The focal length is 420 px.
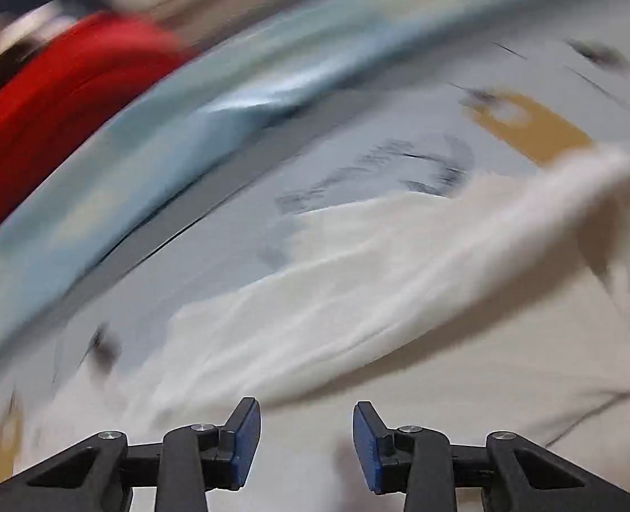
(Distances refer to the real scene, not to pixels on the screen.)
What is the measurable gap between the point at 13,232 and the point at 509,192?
0.720 m

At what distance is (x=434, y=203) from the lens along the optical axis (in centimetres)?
29.8

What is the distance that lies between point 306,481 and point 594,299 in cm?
19.4

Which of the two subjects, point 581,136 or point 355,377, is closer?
point 355,377

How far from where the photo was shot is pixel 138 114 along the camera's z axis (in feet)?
1.927

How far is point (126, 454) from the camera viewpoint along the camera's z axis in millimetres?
80

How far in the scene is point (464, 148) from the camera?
0.327 meters

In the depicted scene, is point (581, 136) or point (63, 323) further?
point (63, 323)

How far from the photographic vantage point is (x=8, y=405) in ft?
1.307

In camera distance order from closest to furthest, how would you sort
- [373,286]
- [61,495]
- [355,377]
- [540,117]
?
1. [61,495]
2. [355,377]
3. [373,286]
4. [540,117]

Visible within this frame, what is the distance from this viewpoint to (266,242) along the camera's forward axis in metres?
0.358

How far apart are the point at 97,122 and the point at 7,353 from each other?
14.95 inches

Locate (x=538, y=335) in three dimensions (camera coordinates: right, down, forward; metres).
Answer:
(0.122, 0.040, 0.205)

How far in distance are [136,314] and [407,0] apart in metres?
0.594

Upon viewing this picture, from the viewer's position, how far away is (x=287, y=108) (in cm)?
48.1

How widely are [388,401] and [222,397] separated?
11.8cm

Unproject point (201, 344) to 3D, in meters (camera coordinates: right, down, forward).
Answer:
(-0.088, 0.067, 0.318)

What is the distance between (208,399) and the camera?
277 mm

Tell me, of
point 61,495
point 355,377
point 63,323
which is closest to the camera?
point 61,495

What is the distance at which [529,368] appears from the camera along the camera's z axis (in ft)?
0.648

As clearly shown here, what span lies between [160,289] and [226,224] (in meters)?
0.090

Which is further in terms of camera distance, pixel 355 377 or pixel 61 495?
pixel 355 377

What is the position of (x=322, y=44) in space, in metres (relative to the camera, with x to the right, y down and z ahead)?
(0.012, -0.309, 0.564)
